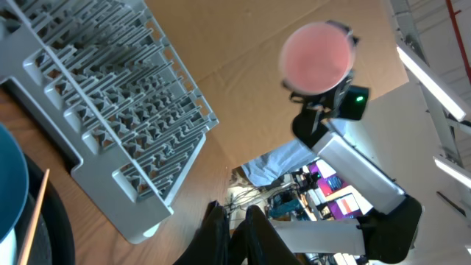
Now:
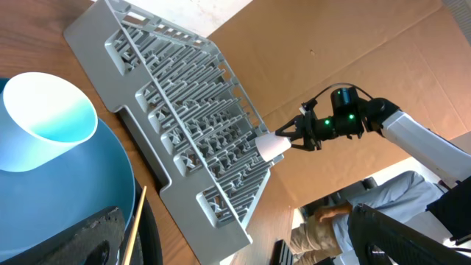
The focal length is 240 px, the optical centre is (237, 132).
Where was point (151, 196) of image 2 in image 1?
[61, 178]
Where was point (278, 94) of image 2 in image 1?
[214, 57]
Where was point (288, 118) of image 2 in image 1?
[225, 83]
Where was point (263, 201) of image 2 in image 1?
[197, 166]
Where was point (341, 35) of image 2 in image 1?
out of view
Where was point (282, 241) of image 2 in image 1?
[215, 202]
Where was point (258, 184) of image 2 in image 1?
[187, 153]
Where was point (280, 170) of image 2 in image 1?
[218, 133]
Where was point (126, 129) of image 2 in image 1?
[20, 104]
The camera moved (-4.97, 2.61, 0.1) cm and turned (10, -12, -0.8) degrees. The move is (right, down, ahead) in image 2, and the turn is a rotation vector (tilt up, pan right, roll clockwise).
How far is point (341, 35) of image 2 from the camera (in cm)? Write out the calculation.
Match in image 1: out of view, so can't triangulate
Depth by eye: about 84.8 cm
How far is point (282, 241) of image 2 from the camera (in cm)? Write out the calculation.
Match in image 1: (215, 202)
Lens distortion: small
With the camera's turn undone = (215, 202) rotated by (-10, 12, 0.8) degrees = (264, 251)
Disparity in x = 264 - 282 = -18 px
Pixels from centre = 264 - 237 = 27 px
Depth = (focal length * move right - pixels from centre * move ahead) / disparity = (240 * (-4.97) - 27 * 0.1) / (-18) = (-1192.8 - 2.7) / (-18) = -1195.5 / (-18) = 66.4 cm
